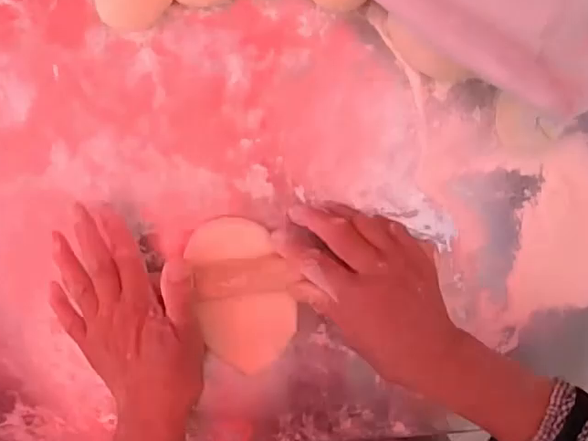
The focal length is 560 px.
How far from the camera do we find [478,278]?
1.452 feet

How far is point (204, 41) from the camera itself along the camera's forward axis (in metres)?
0.411

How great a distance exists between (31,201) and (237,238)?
168mm

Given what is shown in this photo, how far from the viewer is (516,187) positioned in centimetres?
44.1

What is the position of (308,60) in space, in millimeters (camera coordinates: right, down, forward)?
(15, -123, 423)

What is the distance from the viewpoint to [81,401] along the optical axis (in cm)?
42.5

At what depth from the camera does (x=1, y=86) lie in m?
0.399

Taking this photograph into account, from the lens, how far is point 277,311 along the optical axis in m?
0.423

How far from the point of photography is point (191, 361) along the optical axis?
0.357 m

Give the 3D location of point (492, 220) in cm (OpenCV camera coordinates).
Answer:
(16.4, -0.6, 44.1)

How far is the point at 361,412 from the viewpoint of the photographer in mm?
446

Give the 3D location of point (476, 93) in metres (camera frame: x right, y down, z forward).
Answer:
(0.152, -0.107, 0.437)

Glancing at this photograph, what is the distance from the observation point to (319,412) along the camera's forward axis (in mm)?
445
